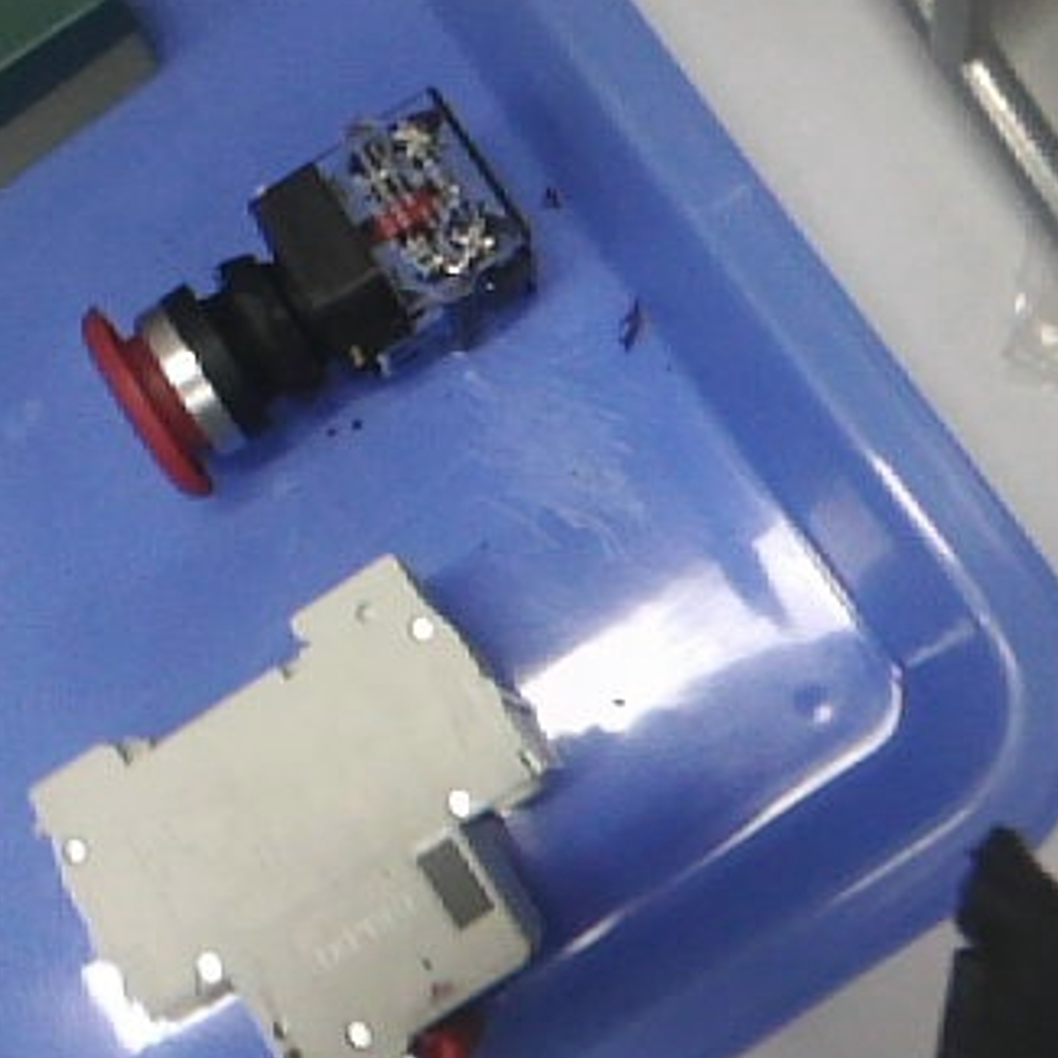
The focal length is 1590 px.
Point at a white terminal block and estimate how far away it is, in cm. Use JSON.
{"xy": [301, 874], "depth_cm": 25.3}
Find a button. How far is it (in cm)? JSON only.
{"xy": [301, 288], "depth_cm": 27.0}
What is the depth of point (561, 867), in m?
0.282
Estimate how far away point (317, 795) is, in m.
0.254
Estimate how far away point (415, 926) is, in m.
0.250
